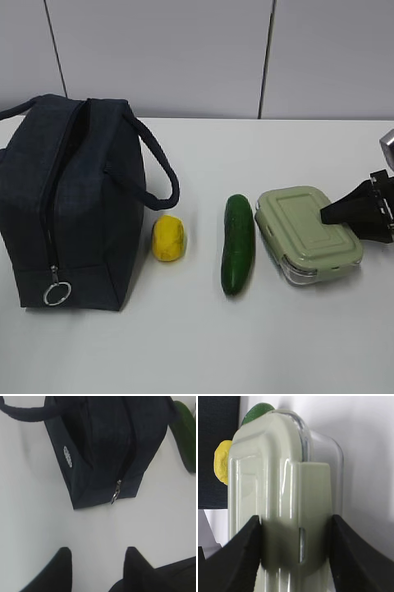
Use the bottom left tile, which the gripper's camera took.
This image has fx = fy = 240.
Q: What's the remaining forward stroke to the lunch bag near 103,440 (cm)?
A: 17.9 centimetres.
